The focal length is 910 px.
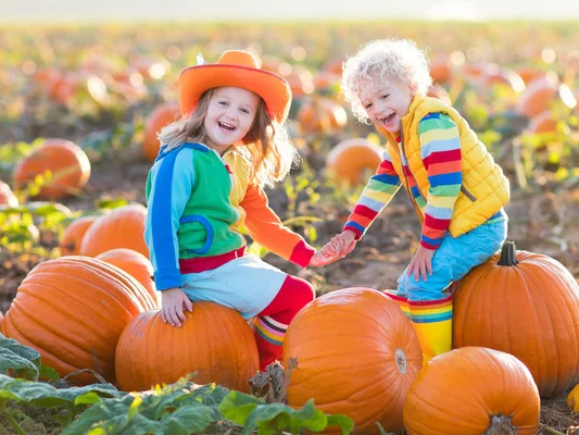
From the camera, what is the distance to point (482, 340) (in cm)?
374

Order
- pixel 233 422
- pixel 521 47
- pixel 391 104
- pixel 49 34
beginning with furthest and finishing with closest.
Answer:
pixel 49 34
pixel 521 47
pixel 391 104
pixel 233 422

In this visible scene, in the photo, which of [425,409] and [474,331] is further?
[474,331]

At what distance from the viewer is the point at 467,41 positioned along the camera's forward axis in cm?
2342

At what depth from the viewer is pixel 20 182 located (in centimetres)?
790

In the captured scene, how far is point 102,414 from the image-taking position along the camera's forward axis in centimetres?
274

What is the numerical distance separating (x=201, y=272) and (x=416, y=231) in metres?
2.88

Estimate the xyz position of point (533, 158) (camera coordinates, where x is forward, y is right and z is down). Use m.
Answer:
(7.85, 2.13, -0.52)

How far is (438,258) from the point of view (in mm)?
3765

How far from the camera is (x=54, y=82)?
13452 mm

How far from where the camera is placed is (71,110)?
39.4ft

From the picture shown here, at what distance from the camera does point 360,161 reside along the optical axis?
7.36m

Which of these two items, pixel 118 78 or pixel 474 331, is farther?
pixel 118 78

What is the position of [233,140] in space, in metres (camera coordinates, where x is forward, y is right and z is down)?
(3.83, -0.24, -0.32)

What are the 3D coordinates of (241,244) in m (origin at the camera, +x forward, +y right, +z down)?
(3.87, -0.20, 0.11)

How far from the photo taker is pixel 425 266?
12.3 ft

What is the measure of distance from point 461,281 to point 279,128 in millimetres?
1055

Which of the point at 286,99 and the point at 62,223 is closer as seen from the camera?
the point at 286,99

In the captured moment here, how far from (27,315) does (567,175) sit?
16.1 ft

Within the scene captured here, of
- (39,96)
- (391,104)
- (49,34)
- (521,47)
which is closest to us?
(391,104)

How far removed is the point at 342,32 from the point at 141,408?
25286 millimetres

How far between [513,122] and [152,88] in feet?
19.3

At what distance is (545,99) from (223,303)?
22.3 feet
